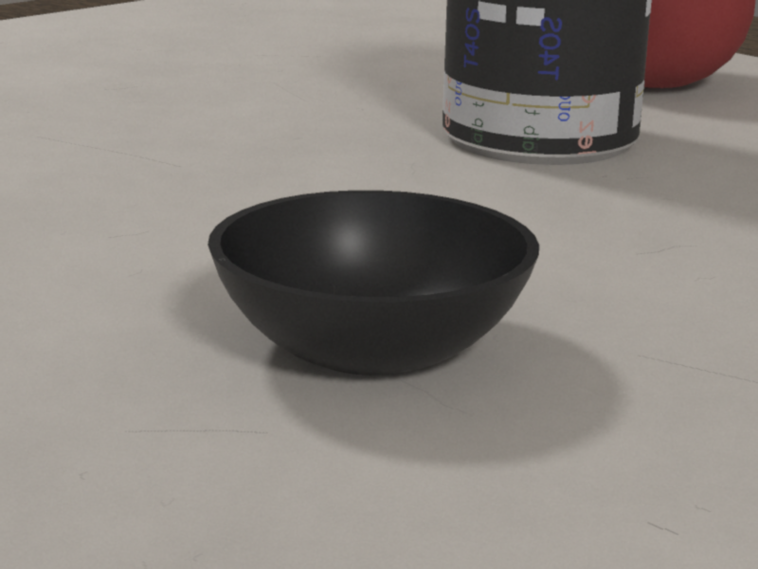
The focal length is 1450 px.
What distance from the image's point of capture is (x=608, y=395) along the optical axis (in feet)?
1.118

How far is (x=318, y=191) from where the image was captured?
0.484 metres

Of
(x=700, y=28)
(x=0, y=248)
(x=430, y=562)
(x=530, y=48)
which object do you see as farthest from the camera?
(x=700, y=28)

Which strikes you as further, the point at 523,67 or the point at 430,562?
the point at 523,67

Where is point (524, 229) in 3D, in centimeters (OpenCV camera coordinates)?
(3.7, -1.4, 36.5)

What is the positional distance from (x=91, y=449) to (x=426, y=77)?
36.4 cm

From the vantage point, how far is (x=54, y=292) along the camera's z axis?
395 millimetres

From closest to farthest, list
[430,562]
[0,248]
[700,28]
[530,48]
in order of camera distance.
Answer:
[430,562]
[0,248]
[530,48]
[700,28]

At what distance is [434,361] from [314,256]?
2.29 inches

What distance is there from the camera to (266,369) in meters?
0.351

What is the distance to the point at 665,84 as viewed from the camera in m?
0.616

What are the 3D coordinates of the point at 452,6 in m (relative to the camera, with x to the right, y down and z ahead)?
(0.026, -0.100, 0.520)

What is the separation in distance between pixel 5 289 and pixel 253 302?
0.320 ft

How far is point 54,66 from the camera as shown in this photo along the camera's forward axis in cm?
64.6

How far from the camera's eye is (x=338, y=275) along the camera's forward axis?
0.386 metres

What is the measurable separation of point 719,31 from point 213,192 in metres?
0.238

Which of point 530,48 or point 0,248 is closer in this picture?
point 0,248

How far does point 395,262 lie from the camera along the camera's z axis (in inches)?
15.30

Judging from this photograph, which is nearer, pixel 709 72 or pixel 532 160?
pixel 532 160

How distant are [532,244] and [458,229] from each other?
3.4 cm

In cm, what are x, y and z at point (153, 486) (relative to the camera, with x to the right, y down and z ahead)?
(-4.6, 4.1, 29.7)

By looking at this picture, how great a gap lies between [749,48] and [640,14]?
14.493 ft

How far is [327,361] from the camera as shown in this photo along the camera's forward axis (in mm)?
338
